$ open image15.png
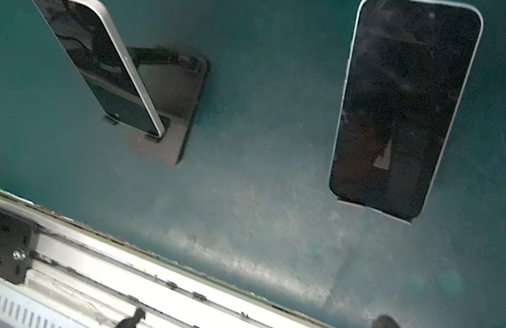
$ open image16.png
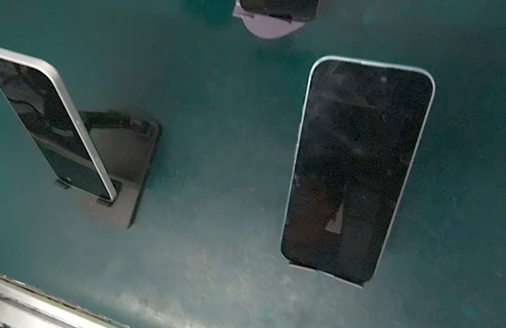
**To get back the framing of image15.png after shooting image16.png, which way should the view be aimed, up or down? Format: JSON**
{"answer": "down"}

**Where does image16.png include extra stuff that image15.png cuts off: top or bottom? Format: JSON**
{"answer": "top"}

